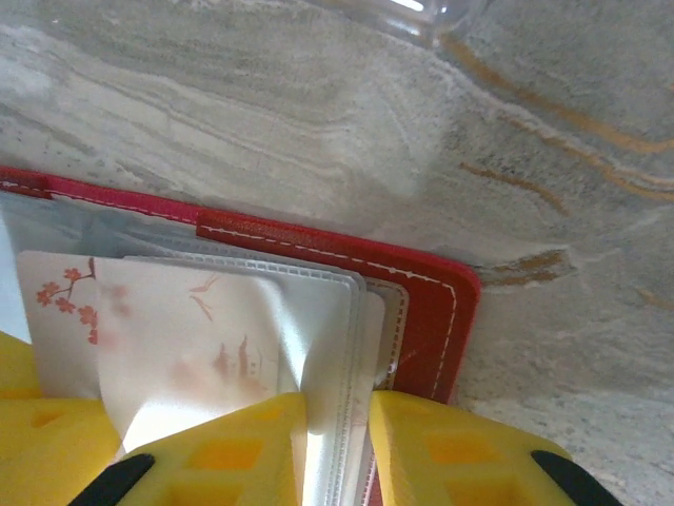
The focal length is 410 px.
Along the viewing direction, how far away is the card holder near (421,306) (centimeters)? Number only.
8.0
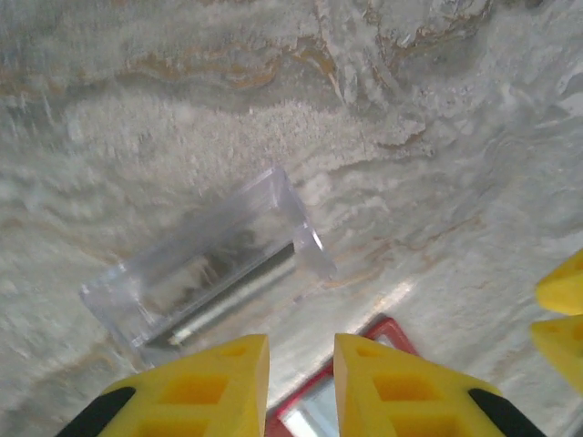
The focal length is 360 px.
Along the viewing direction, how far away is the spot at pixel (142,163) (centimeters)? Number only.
20.9
